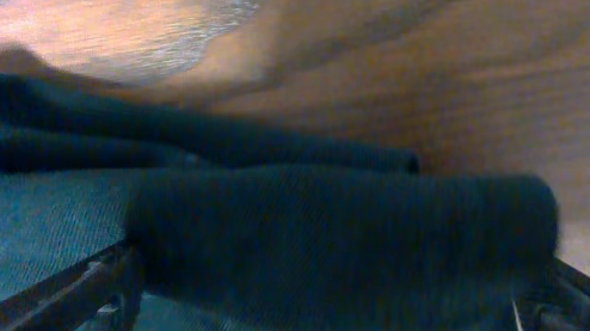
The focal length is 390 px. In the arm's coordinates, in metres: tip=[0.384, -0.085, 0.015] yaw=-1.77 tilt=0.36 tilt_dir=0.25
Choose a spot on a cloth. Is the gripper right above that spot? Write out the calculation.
Cloth: at (314, 247)
Going straight down, the gripper lands at: (327, 274)
Error right in the picture ≈ -0.003 m
Error up in the picture ≈ 0.008 m
Picture right, in the arm's axes = (cos(yaw), sin(yaw)) = (cos(-1.77), sin(-1.77)) = (-0.198, -0.980)
Picture up, in the arm's axes = (-sin(yaw), cos(yaw)) = (0.980, -0.198)
Move = error right × picture right + error up × picture up = -0.003 × (-0.198, -0.980) + 0.008 × (0.980, -0.198) = (0.008, 0.001) m
Goal = tip + move = (0.384, -0.085) + (0.008, 0.001) = (0.392, -0.084) m
Distance to move = √(0.008² + 0.001²) = 0.008 m
Lined up (within 0.02 m)? 0.008 < 0.02, so yes
